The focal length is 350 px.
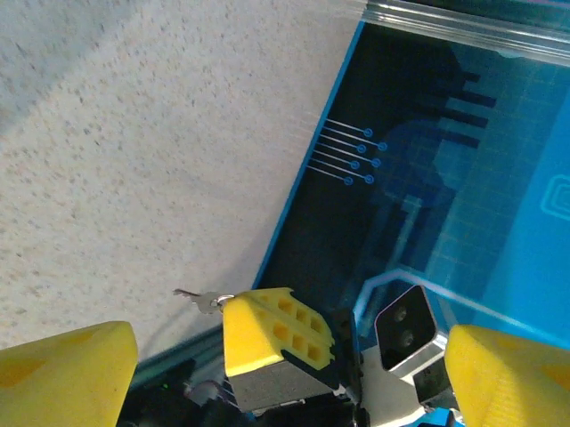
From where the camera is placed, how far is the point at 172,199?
345 millimetres

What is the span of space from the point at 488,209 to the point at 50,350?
2.398 feet

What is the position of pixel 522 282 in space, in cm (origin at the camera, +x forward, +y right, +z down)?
(62.7, 43.4, 12.7)

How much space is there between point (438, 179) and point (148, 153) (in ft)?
1.900

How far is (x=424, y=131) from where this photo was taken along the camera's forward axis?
0.705 m

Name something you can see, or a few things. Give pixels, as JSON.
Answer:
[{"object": "key", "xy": [201, 302]}]

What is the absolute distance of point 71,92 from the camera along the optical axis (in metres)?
0.209

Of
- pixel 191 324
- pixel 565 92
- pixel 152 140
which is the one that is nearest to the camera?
pixel 152 140

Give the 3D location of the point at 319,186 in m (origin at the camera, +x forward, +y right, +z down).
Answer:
(0.751, 0.074, -0.058)

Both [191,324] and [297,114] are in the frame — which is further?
[297,114]

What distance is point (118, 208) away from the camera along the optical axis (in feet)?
0.921

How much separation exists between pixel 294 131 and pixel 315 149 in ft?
0.595

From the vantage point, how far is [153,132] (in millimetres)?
286

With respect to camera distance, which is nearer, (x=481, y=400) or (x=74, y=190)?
(x=481, y=400)

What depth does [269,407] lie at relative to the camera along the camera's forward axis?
7.71 inches

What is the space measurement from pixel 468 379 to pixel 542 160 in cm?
72.3

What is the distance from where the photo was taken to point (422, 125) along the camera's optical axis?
0.708 metres

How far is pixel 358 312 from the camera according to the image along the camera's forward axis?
698 millimetres
